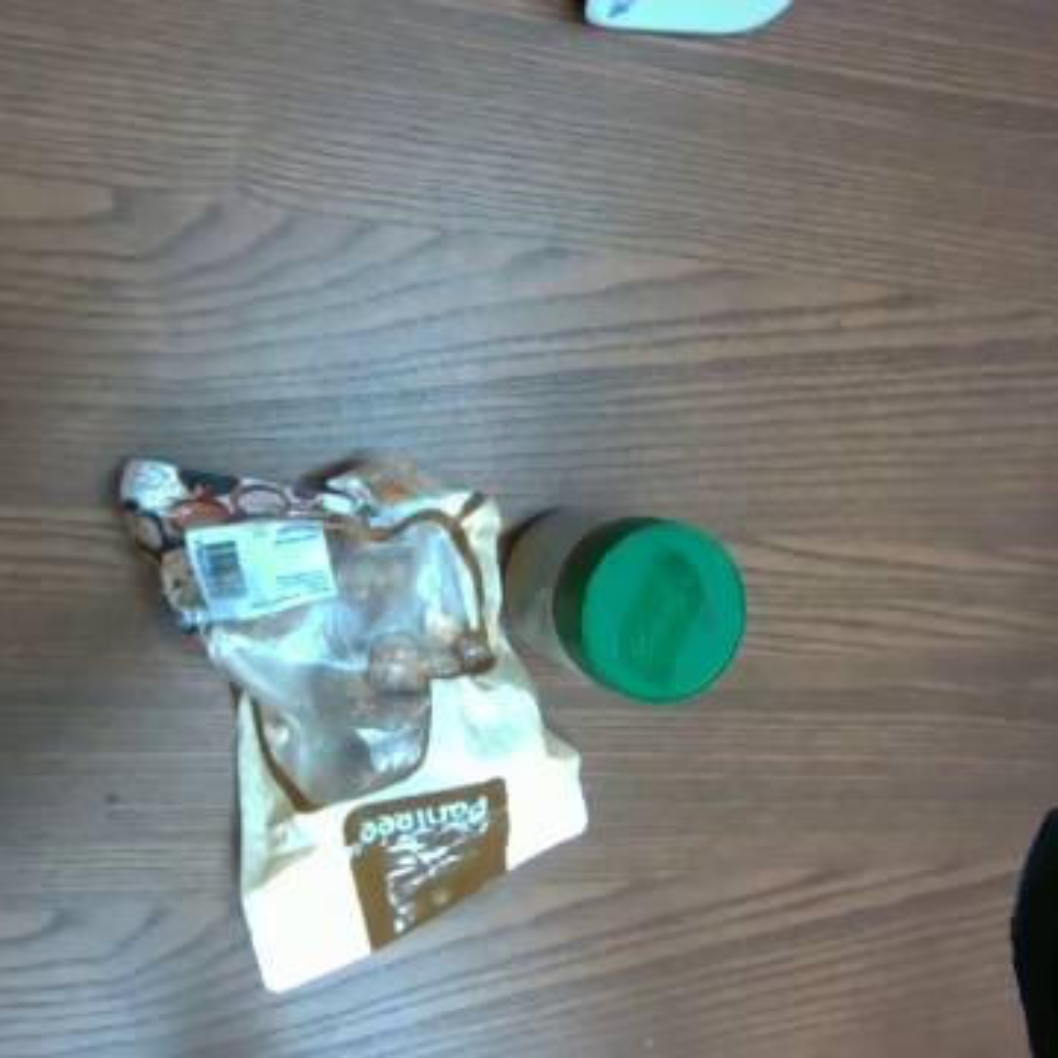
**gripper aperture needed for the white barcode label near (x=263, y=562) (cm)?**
4.8 cm

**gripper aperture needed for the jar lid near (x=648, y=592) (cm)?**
7.0 cm

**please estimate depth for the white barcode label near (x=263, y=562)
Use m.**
0.346 m

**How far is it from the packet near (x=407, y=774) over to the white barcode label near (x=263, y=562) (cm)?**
10.0 cm

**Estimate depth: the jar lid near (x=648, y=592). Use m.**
0.342 m

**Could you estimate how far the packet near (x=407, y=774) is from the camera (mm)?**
370 mm

